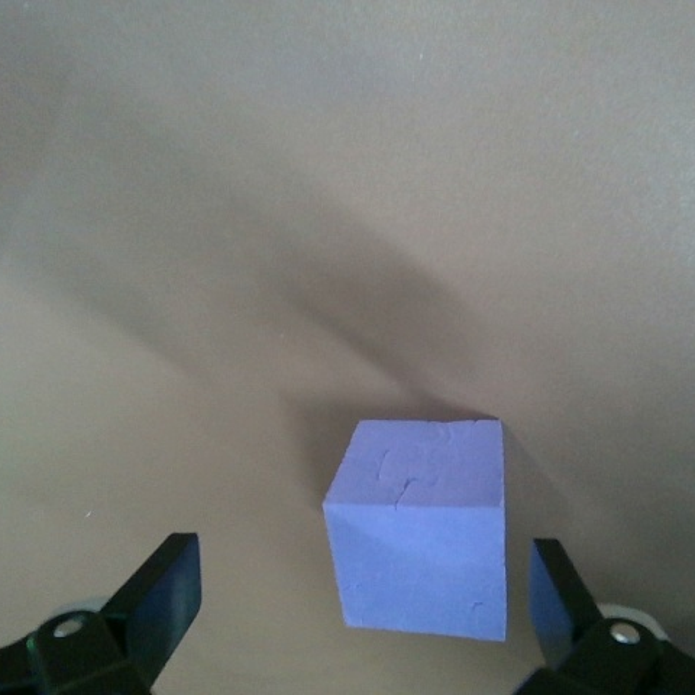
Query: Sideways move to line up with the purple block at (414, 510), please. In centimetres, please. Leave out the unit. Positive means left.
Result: -1.5
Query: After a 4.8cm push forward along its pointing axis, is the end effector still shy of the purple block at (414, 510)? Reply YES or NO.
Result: NO
